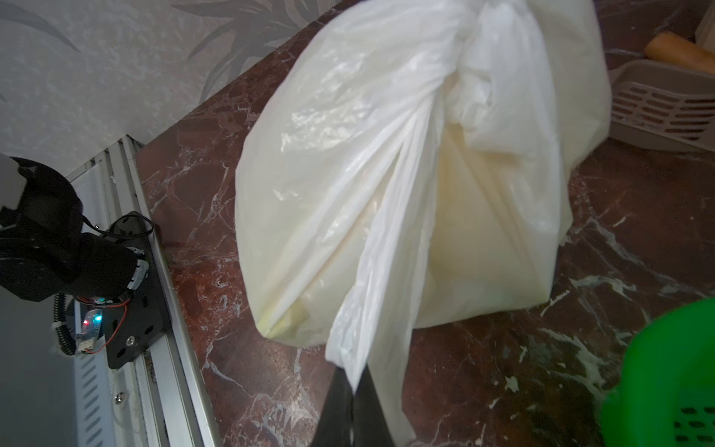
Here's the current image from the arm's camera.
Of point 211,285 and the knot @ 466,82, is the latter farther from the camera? No.
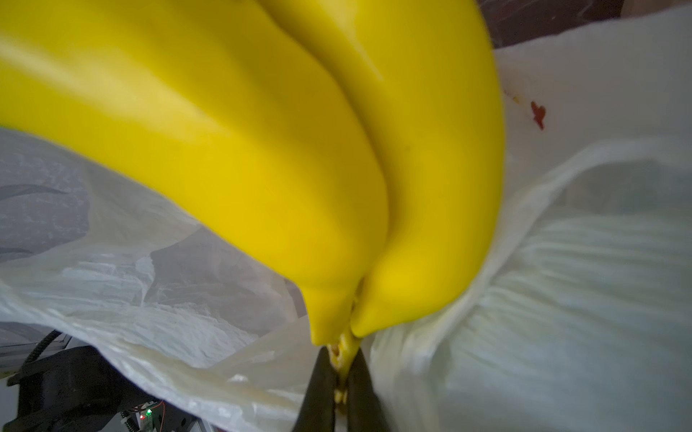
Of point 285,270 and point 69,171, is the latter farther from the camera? Yes.
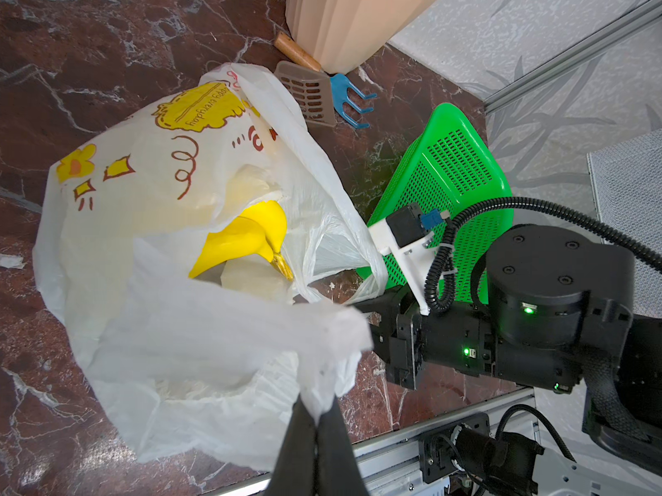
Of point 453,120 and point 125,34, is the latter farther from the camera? No.
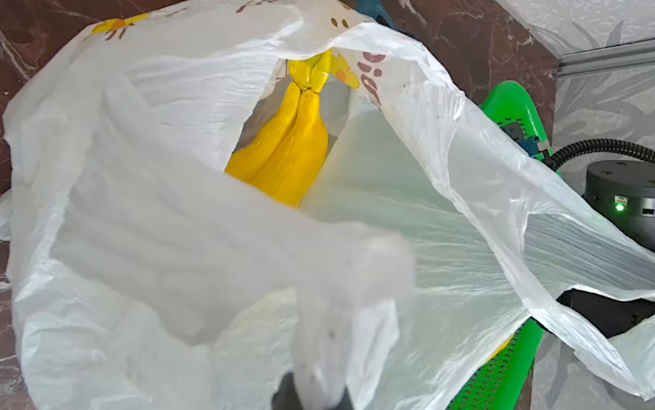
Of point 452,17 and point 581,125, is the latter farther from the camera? Yes.
